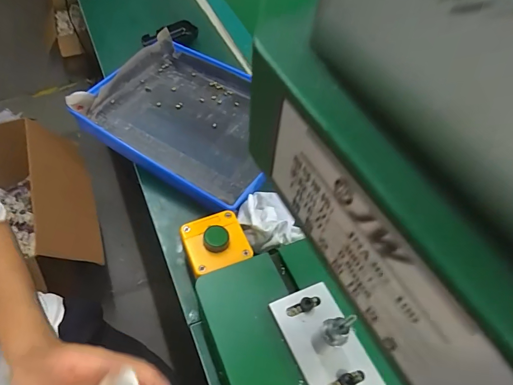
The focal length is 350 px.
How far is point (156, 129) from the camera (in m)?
0.532
